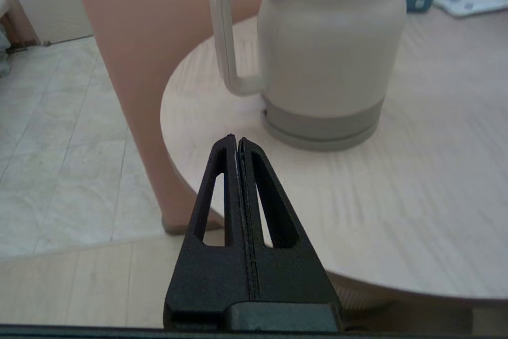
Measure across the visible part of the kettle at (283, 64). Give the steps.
Physical span: about 17.2 cm
Opposite edges: (218, 64), (393, 64)
Apparent span = 393 - 218 = 175 px
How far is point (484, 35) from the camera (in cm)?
52.4
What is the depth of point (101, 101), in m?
1.929
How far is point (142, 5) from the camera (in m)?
0.666
